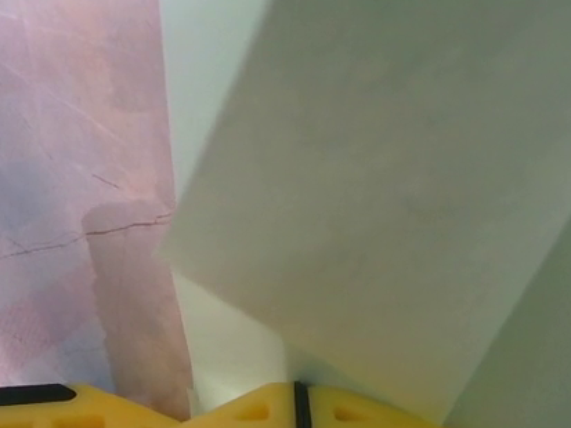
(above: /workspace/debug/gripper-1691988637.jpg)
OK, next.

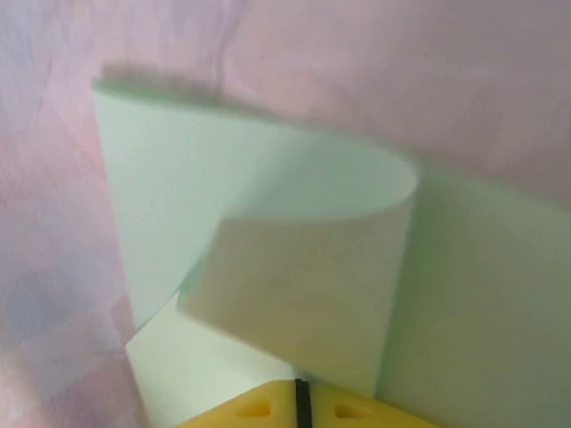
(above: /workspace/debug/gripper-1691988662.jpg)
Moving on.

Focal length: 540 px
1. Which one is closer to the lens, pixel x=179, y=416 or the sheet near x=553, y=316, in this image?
the sheet near x=553, y=316
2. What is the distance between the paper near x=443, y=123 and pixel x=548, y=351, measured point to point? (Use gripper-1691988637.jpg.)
3.0cm
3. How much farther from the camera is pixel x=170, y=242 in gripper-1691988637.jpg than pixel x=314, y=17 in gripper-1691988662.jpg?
2.9cm
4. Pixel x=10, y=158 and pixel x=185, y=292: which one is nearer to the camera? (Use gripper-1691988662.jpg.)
pixel x=185, y=292
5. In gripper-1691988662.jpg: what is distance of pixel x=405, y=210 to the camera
6.7cm
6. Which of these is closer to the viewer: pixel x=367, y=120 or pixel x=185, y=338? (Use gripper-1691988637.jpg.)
pixel x=367, y=120
